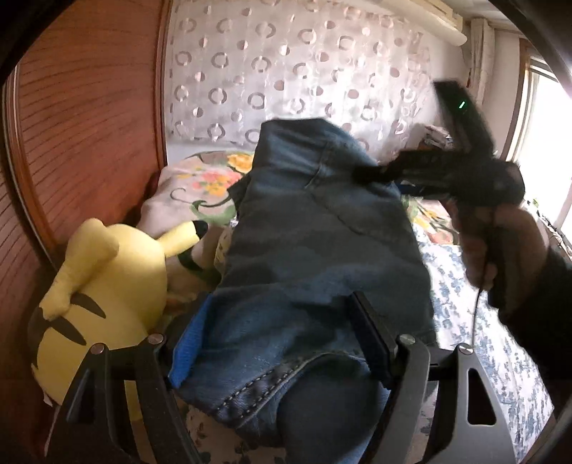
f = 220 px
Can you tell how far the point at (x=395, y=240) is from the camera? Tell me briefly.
12.9cm.

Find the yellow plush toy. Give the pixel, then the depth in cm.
(x=103, y=296), 22.7cm

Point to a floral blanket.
(x=211, y=181)

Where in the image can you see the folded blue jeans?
(x=314, y=257)

